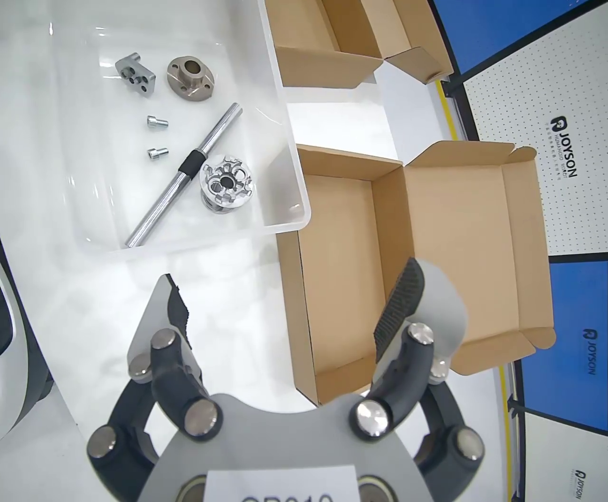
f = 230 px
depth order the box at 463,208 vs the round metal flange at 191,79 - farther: The box.
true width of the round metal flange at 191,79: 5 cm.
